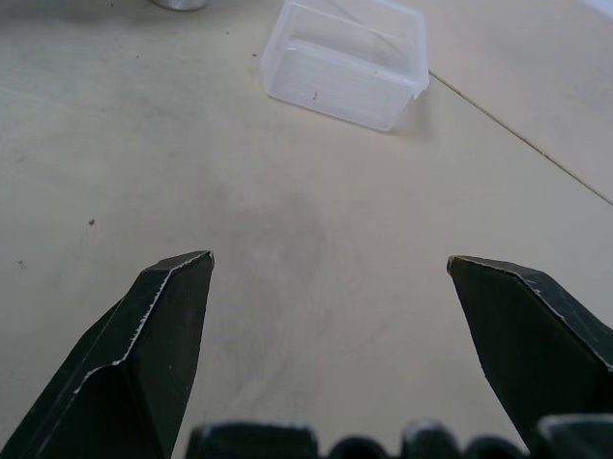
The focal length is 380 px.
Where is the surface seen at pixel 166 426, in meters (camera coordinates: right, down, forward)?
(-0.025, 0.035, 0.067)

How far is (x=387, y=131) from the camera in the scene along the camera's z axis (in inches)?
10.24

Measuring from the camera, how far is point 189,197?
0.188 meters

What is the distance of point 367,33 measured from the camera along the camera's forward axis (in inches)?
12.40

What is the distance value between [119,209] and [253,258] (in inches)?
2.62

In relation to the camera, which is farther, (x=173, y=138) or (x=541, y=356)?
(x=173, y=138)

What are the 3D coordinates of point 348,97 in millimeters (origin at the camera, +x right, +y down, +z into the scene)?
(28, -87, 251)

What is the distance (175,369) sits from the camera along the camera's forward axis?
0.237 ft

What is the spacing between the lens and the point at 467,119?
0.296 m

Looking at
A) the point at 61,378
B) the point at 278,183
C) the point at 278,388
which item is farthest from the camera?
the point at 278,183

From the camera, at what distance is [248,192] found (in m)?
0.199

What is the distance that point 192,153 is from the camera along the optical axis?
207 mm

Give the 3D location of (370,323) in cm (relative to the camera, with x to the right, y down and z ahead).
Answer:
(2.8, 4.1, 16.8)

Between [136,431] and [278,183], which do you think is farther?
[278,183]

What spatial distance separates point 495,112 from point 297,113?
0.171 metres

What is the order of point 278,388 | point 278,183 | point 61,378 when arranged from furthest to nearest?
point 278,183
point 278,388
point 61,378

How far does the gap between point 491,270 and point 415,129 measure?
0.209 meters

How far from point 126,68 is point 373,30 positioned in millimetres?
200

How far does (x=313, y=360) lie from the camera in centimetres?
15.3

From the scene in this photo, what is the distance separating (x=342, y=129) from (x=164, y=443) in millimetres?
216

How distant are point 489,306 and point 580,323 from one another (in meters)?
0.021

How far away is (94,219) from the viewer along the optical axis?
0.550 feet

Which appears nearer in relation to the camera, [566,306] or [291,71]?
[566,306]
